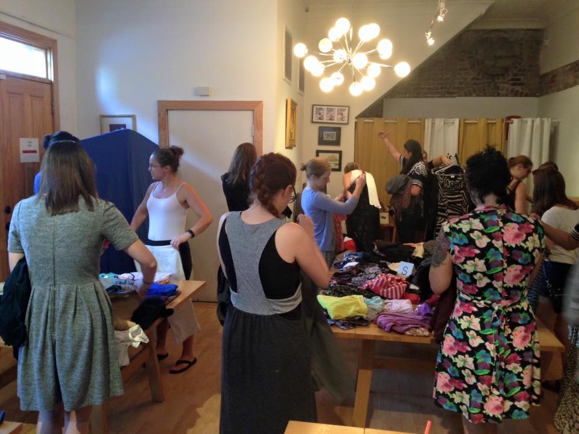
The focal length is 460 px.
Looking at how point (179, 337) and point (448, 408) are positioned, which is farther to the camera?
point (179, 337)

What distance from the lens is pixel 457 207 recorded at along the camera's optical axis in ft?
16.9

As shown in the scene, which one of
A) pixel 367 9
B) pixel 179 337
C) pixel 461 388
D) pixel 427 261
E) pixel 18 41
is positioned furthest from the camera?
pixel 367 9

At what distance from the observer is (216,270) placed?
4.84 m

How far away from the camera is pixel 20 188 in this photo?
409cm

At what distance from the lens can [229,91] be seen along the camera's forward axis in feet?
15.2

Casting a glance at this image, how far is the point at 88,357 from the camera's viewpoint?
186cm

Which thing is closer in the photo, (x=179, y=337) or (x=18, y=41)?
(x=179, y=337)

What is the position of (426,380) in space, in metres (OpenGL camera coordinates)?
(0.98, -1.18, -3.34)

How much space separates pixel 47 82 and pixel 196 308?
8.54 feet

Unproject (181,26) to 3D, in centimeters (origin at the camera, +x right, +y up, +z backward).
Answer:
(-108, 189, -462)

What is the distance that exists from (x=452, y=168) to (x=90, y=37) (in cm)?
413

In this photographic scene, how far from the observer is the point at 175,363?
3443 millimetres

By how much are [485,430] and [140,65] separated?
4349 mm

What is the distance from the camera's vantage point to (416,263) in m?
3.47

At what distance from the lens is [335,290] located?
289 centimetres

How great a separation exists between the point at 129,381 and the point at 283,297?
1.95 metres

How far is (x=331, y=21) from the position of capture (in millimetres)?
6488

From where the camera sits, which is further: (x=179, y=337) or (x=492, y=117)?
(x=492, y=117)

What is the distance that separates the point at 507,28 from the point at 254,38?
4.54 metres

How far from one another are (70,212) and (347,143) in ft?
17.1

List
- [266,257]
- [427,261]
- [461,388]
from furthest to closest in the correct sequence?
1. [427,261]
2. [461,388]
3. [266,257]

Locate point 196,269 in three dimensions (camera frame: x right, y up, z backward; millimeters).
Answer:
(-980, -555, -4883)
